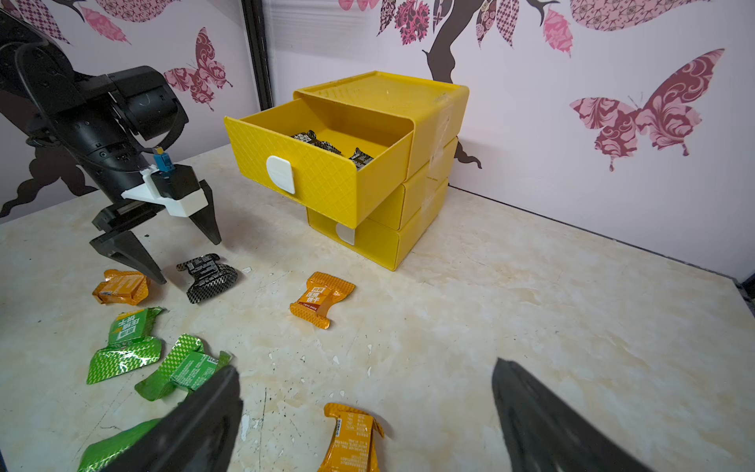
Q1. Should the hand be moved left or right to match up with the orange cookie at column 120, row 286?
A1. Left, no doubt.

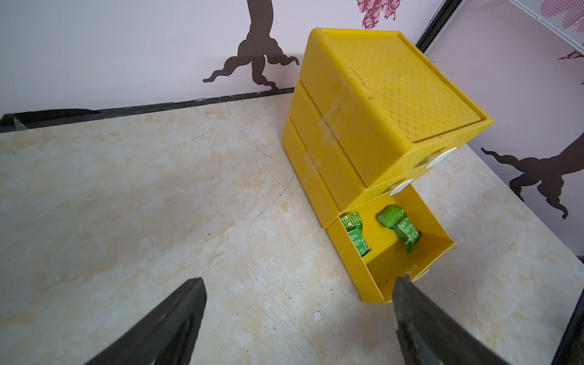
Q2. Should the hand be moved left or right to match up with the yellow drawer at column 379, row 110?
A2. Right, no doubt.

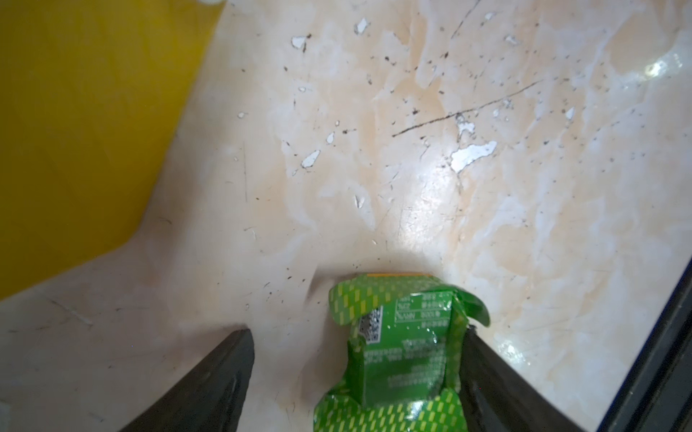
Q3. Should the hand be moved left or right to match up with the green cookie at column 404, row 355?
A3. Right, no doubt.

